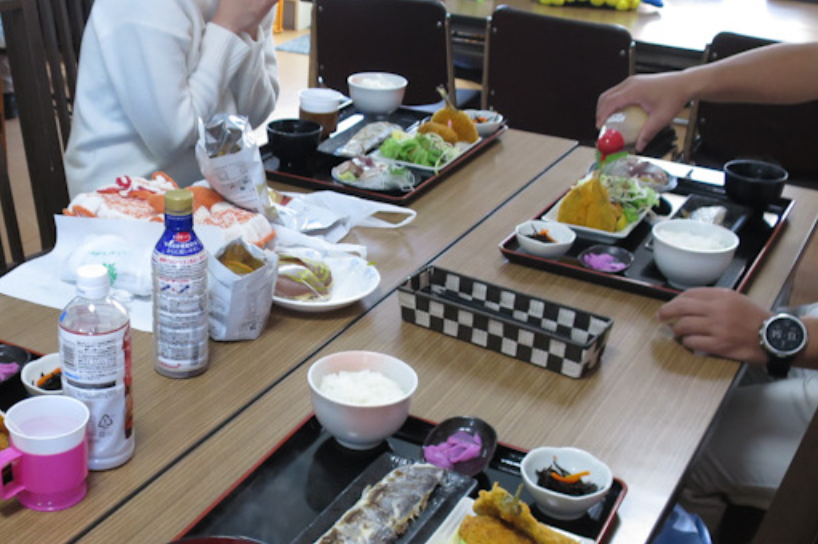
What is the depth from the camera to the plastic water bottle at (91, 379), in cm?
112.1
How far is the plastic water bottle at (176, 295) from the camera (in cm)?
128.7
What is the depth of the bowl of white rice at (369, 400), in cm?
124.4
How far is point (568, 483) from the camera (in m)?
1.13
